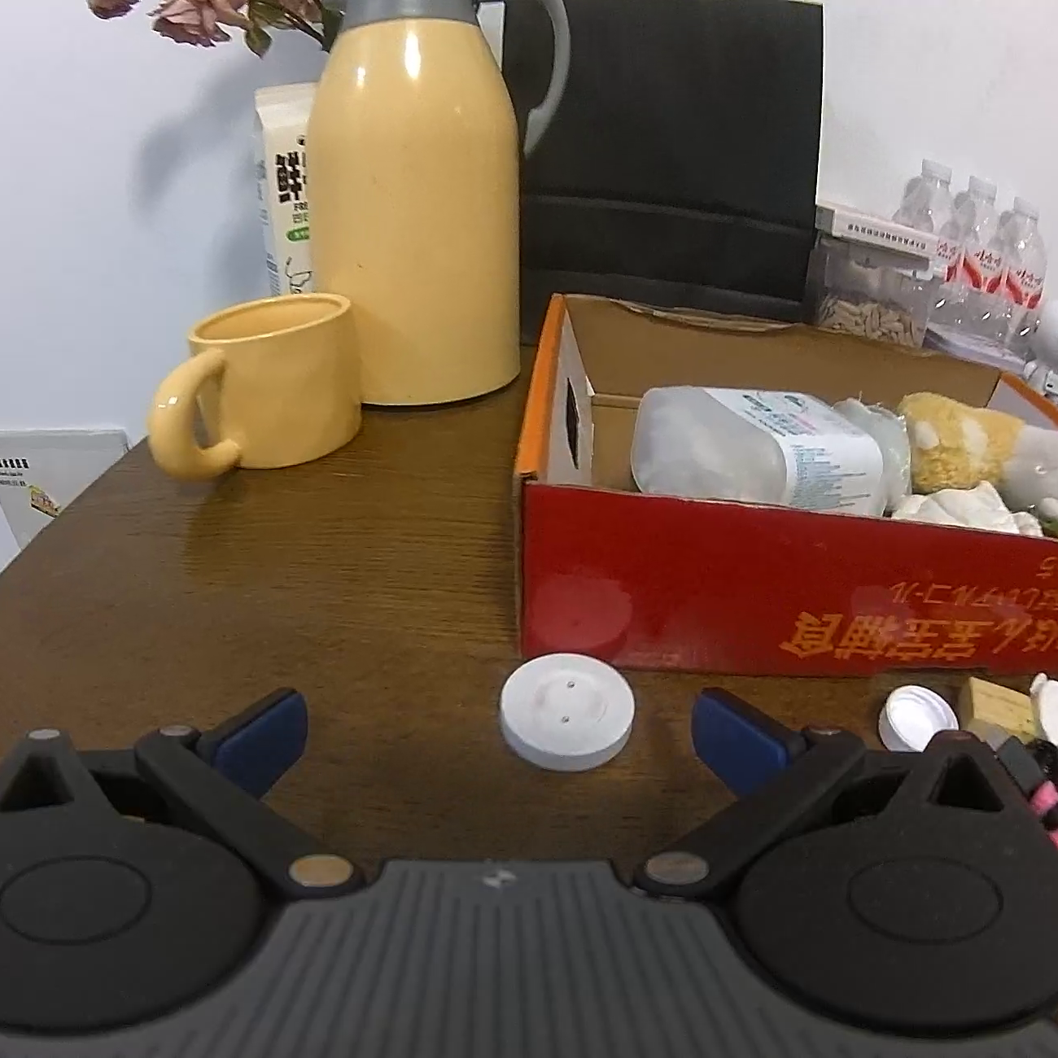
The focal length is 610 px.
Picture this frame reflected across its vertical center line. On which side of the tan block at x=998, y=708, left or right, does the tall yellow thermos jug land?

Right.

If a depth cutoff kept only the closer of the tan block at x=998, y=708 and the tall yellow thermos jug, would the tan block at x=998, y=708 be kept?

Yes.

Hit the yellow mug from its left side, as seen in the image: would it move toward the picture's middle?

Yes.

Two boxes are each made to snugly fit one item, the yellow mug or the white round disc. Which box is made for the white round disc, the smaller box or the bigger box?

The smaller box.

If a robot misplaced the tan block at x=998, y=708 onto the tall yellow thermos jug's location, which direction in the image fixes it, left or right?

Right.

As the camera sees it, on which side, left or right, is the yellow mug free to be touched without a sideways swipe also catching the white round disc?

Left.

